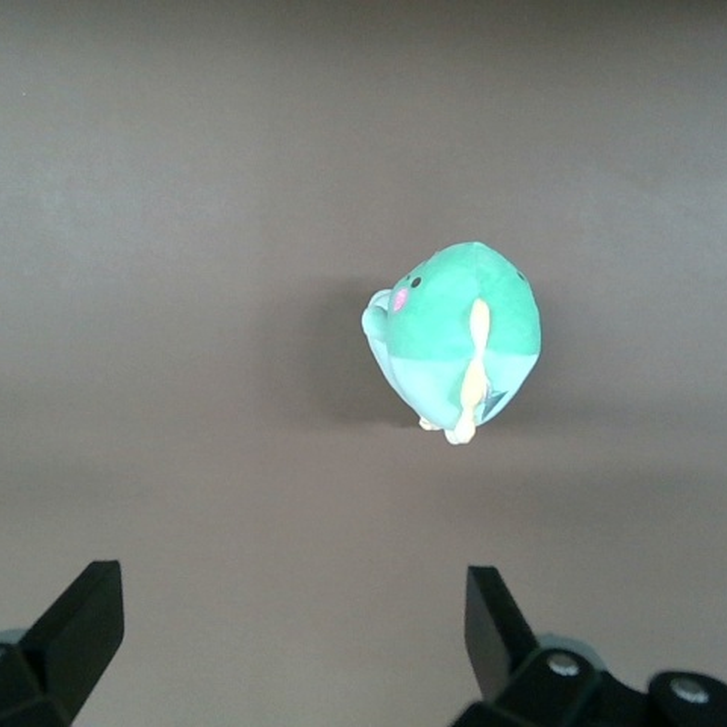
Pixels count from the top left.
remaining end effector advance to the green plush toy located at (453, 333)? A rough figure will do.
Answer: 21 cm
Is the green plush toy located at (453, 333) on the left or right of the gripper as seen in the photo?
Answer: right
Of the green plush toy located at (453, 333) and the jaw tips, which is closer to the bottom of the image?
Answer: the jaw tips
